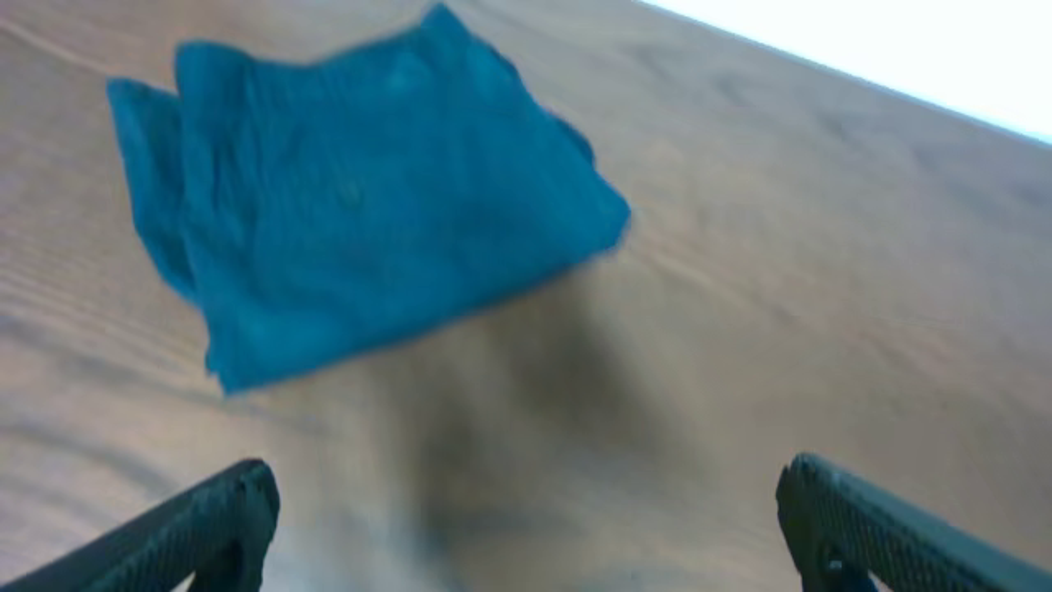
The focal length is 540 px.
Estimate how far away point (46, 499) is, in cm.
25.6
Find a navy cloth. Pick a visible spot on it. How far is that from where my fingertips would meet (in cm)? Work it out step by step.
Where the fingertips would meet: at (523, 485), depth ≈ 9.5 cm
Navy cloth: at (367, 191), depth ≈ 34.6 cm
Forward = object depth − fingertip depth = 34.6 − 9.5 = 25.1 cm
Right of the fingertips ≈ -10.4 cm
Down from the fingertips ≈ -10.2 cm
Straight-line distance = √(forward² + right² + down²) = √(25.1² + (-10.4)² + (-10.2)²) = 29.0 cm
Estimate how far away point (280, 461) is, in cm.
28.3
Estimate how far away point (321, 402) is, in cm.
30.2
